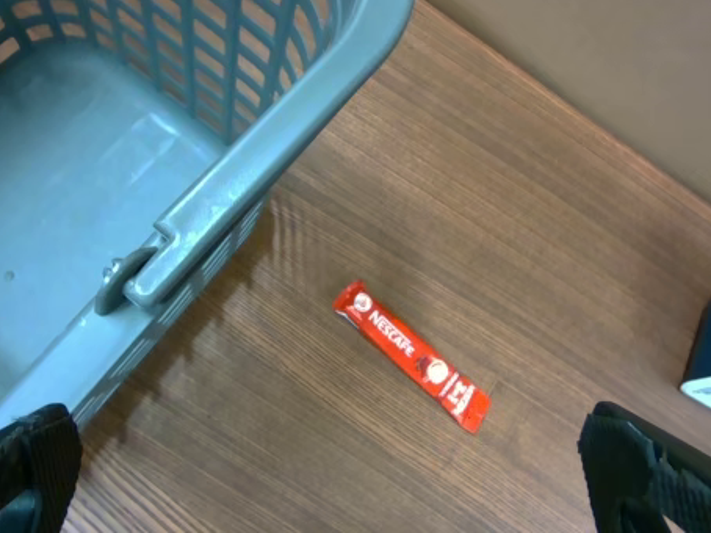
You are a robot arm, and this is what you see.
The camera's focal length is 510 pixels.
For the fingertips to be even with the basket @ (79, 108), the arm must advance 35.5 centimeters.
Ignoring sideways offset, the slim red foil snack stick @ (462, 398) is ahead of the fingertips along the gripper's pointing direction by 25.4 centimeters.
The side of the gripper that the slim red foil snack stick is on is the right.
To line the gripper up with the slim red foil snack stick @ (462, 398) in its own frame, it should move 10.8 centimeters to the right and 22.2 centimeters down.
